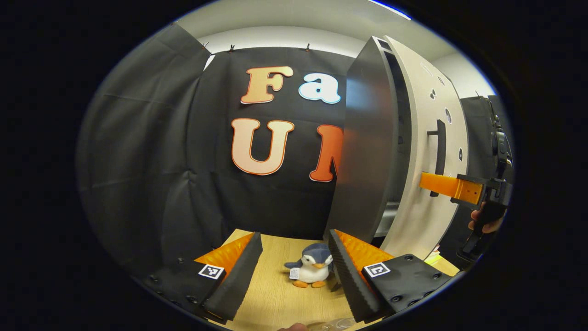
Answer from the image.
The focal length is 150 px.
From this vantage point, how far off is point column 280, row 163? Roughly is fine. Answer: roughly 70 cm
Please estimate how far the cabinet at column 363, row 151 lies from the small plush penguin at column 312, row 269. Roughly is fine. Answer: roughly 43 cm
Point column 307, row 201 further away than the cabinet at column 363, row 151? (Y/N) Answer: Y
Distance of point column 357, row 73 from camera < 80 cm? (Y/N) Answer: Y
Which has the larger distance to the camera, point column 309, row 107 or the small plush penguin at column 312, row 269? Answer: point column 309, row 107
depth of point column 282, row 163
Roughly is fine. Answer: roughly 70 cm
